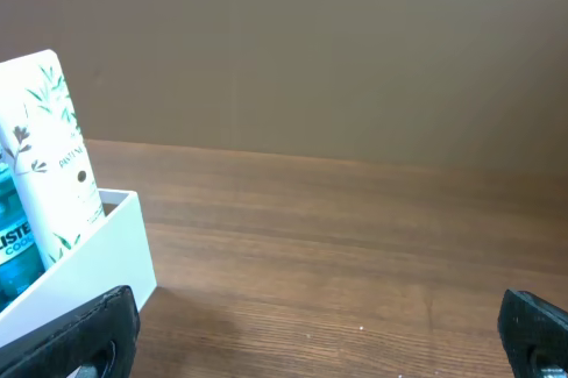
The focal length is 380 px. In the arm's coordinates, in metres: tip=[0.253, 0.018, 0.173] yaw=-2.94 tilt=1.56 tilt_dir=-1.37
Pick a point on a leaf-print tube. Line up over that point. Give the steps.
Leaf-print tube: pixel (22, 83)
Spot straight below the gripper: below the image
Error right in the image ≈ -0.191 m
Error up in the image ≈ 0.160 m
Image right, in the arm's axes = (cos(yaw), sin(yaw)) = (cos(-2.94), sin(-2.94)) = (-0.980, -0.200)
Image up, in the arm's axes = (-sin(yaw), cos(yaw)) = (0.200, -0.980)
Move = error right * image right + error up * image up = -0.191 * (-0.980, -0.200) + 0.160 * (0.200, -0.980) = (0.219, -0.119) m
Goal = tip + move = (0.253, 0.018) + (0.219, -0.119) = (0.472, -0.101) m
Length of the move = sqrt(0.219^2 + (-0.119)^2) = 0.249 m
Lined up before moving (within 0.02 m)? 0.249 >= 0.02, so no
